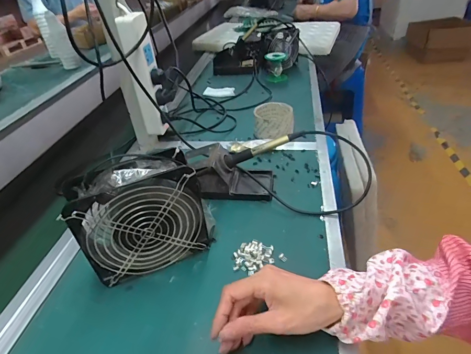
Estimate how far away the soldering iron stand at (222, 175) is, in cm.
52.8
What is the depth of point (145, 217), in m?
0.368
